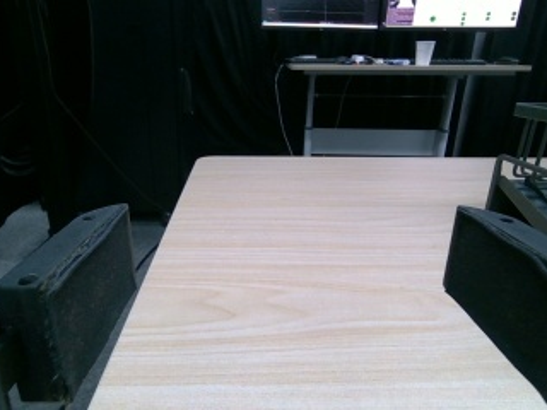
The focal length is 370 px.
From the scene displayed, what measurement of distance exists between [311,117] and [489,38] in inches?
48.35

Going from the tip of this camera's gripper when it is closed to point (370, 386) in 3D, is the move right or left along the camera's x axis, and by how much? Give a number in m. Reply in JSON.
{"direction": "right", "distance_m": 0.039}

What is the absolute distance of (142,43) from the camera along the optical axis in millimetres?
1453

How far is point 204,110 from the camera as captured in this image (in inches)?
87.84

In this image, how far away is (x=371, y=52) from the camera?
6.967ft

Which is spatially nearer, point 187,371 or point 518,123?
point 187,371

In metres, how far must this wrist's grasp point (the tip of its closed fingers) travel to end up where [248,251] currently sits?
0.168

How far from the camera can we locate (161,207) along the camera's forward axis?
1696 mm

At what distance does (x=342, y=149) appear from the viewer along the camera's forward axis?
211.0 centimetres

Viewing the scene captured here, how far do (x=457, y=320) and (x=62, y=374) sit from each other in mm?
206

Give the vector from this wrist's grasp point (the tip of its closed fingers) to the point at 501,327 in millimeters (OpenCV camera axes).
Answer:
(44, 18, -33)

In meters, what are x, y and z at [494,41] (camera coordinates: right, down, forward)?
(1.304, -0.965, 2.239)

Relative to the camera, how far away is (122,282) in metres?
0.091

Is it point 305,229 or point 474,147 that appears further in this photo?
point 474,147

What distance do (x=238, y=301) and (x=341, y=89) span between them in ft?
6.951

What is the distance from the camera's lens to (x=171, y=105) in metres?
1.548

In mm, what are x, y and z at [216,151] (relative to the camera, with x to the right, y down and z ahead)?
(-363, -340, 2328)

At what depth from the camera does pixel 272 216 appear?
0.340 metres

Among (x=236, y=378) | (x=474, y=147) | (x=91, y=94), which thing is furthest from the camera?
(x=474, y=147)

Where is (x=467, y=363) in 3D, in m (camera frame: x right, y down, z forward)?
(0.093, 0.076, 0.182)

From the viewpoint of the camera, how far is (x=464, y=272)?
0.092 m

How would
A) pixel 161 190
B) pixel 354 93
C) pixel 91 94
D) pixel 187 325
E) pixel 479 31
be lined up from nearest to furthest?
pixel 187 325, pixel 91 94, pixel 161 190, pixel 479 31, pixel 354 93

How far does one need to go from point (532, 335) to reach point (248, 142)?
230.1 cm

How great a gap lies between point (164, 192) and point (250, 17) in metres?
1.148

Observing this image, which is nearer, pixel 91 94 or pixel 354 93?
pixel 91 94

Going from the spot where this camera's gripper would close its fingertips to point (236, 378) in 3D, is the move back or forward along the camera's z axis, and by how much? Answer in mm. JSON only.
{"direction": "forward", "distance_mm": 54}

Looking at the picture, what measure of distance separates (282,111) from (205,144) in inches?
20.31
